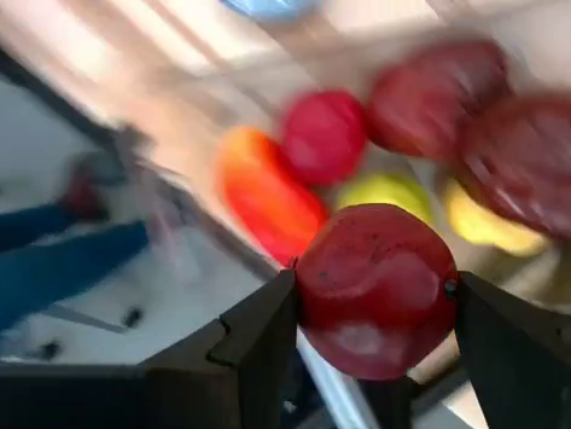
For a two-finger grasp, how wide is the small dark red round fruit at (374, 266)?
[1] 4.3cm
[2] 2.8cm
1
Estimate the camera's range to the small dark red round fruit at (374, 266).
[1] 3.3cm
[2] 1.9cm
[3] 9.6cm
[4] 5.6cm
3
